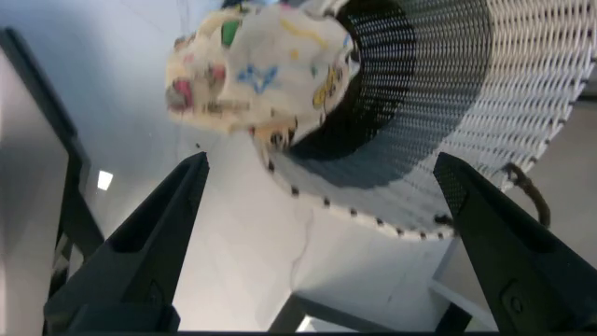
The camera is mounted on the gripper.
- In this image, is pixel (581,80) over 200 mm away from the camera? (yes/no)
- yes
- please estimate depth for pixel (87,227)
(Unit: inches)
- About 16.6 in.
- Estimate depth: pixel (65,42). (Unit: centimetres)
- Around 53.2 cm.
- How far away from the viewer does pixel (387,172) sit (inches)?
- It's about 21.8 in away.
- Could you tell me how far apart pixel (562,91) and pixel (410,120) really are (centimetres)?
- Around 25.0 cm.
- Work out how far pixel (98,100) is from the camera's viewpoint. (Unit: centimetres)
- The camera is 57.2 cm from pixel (98,100).
